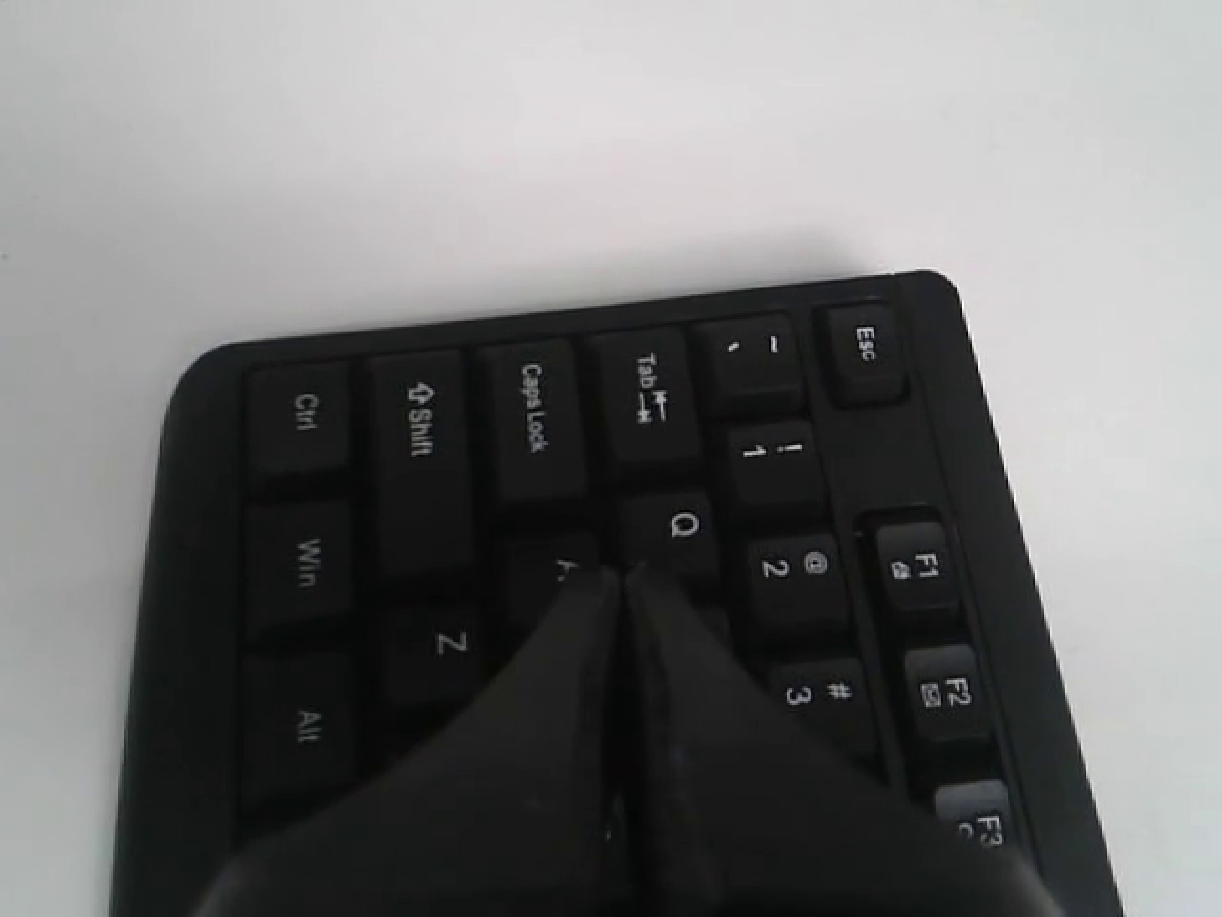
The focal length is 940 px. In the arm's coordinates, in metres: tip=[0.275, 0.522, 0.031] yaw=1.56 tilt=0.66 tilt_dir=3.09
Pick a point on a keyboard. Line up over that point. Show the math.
Keyboard: pixel (308, 413)
Spot straight below the gripper: (605, 691)
Error right in the image ~ -0.049 m
Error up in the image ~ 0.042 m
Image right, in the arm's axes = (cos(yaw), sin(yaw)) = (cos(1.56), sin(1.56)) = (0.011, 1.000)
Image up, in the arm's axes = (-sin(yaw), cos(yaw)) = (-1.000, 0.011)
Move = error right * image right + error up * image up = -0.049 * (0.011, 1.000) + 0.042 * (-1.000, 0.011) = (-0.043, -0.049) m
New position = tip + move = (0.275, 0.522) + (-0.043, -0.049) = (0.232, 0.473) m
Length of the move = sqrt((-0.043)**2 + (-0.049)**2) = 0.065 m
Lined up already (within 0.02 m)? 0.065 >= 0.02, so no
